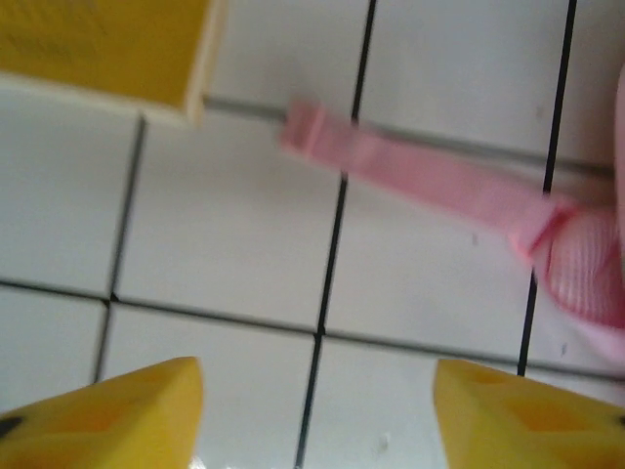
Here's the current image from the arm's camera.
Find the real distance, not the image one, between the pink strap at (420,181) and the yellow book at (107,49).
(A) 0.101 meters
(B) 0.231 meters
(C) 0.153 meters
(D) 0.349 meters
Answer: C
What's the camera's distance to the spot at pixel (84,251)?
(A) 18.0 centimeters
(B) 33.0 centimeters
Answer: A
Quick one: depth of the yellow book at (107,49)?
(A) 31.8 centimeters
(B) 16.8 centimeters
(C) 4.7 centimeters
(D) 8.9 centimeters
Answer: B
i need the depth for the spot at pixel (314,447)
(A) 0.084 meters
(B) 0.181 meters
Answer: B
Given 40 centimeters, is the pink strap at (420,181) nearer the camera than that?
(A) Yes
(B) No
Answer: A
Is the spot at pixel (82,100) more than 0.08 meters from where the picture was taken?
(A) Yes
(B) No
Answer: A
